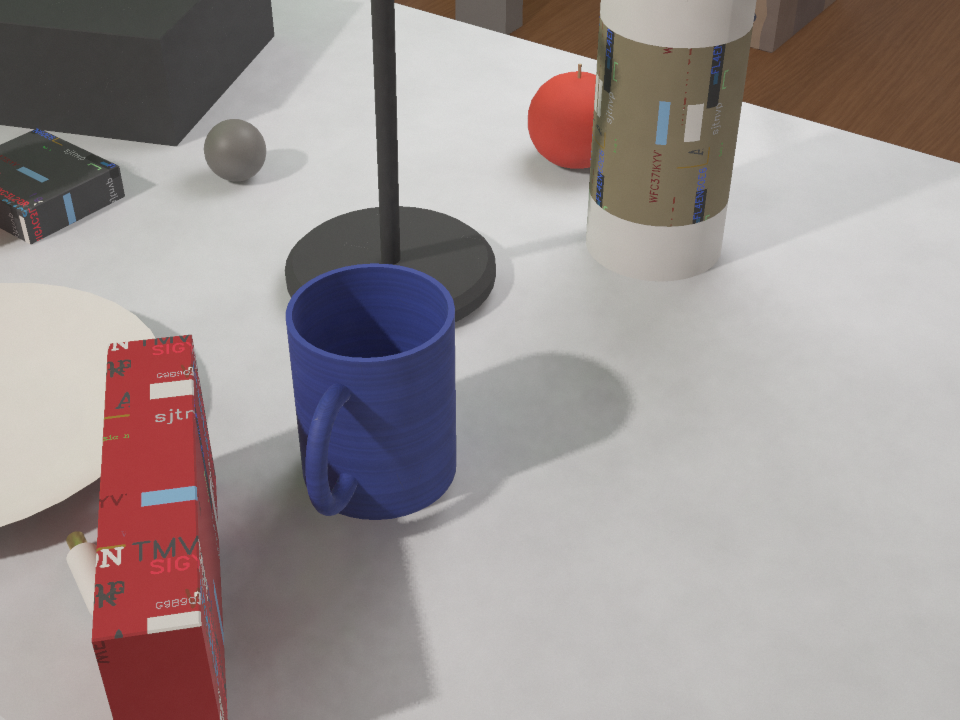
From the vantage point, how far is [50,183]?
843 millimetres

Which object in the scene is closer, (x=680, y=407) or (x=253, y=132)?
(x=680, y=407)

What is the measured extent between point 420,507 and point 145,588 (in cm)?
18.8

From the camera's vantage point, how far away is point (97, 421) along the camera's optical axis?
680 millimetres

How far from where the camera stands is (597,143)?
0.775 metres

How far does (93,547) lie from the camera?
599mm

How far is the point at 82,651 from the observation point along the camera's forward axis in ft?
1.861

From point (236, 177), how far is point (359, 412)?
0.344 meters

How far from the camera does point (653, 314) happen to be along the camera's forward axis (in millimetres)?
771

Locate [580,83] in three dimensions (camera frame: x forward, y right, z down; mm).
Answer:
(875, 69, -189)

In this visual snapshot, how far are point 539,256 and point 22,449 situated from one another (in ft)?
1.104

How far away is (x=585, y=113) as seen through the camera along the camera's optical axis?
0.866 metres

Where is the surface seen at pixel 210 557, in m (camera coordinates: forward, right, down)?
(0.549, -0.116, 0.085)

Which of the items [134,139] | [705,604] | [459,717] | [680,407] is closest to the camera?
[459,717]

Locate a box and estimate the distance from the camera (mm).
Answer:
(158, 540), 495 mm

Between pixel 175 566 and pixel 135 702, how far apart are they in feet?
0.172

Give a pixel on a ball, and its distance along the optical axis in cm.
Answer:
(235, 150), 86.6 cm

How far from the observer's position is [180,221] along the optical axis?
0.853 meters

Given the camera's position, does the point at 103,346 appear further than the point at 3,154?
No
